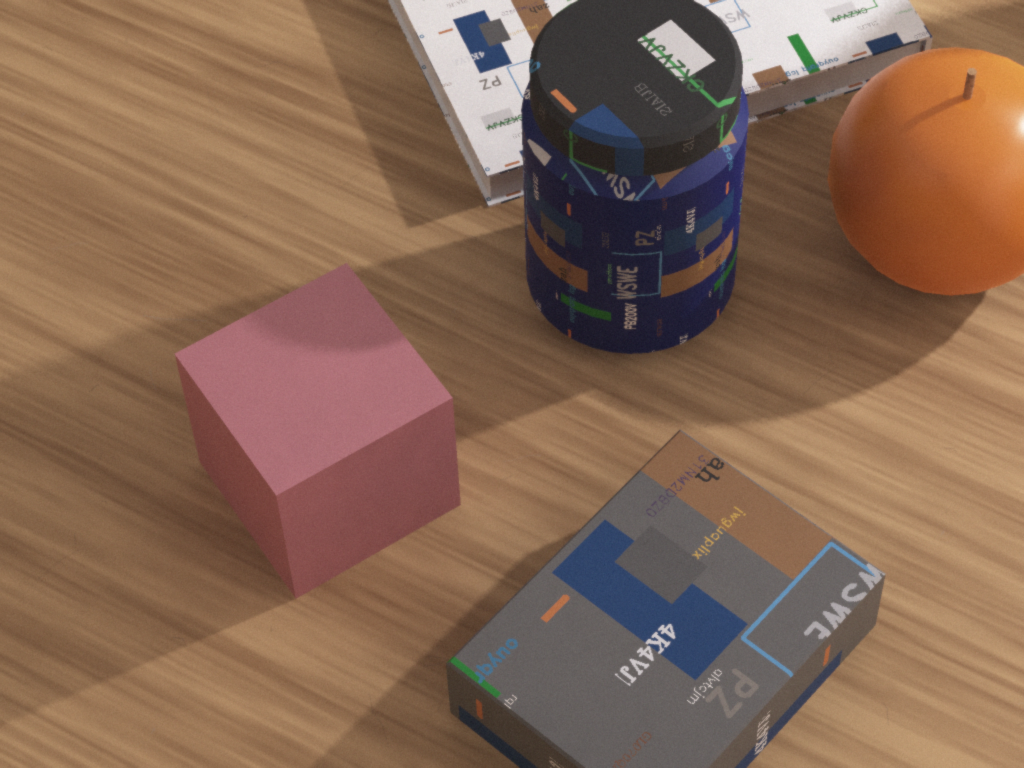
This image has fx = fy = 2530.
The vector from the box located at (667, 627) to the jar located at (633, 171) has a length of 116 mm.
The vector from the spot at (581, 585) to the spot at (131, 501) has a length of 133 mm.
The vector from the block located at (321, 428) to the spot at (419, 235) has a length of 116 mm.
The vector from the spot at (848, 47) to the spot at (292, 445) has a length of 229 mm.
